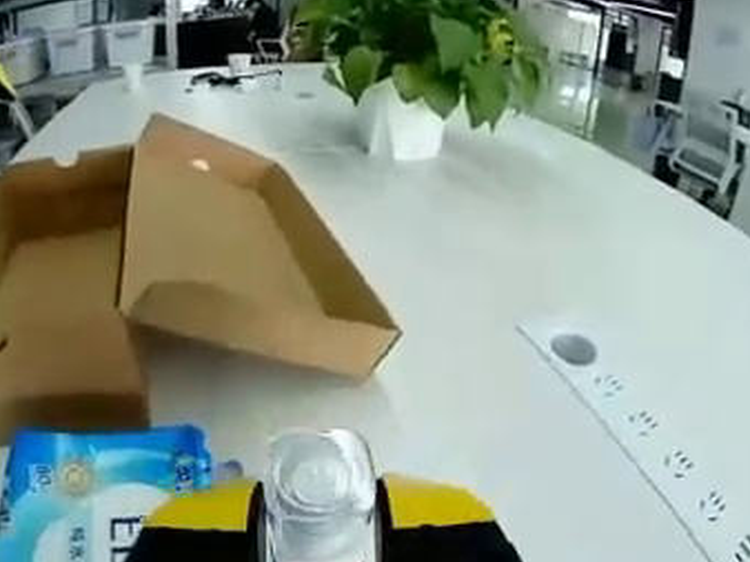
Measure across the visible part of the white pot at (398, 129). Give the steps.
Real size ≈ 13.8 cm
Edges: (360, 102), (435, 154)
Size in the image = √((435 - 360)² + (154 - 102)²) = 91 px
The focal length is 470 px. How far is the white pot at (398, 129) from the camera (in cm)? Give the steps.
Distance from the camera = focal length × real size / size in the image = 470 × 13.8 / 91 = 71.3 cm
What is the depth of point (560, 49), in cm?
496.2
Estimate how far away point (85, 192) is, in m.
0.439
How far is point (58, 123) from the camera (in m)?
0.932
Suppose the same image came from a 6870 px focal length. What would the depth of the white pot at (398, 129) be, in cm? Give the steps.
Distance from the camera = focal length × real size / size in the image = 6870 × 13.8 / 91 = 1041.8 cm
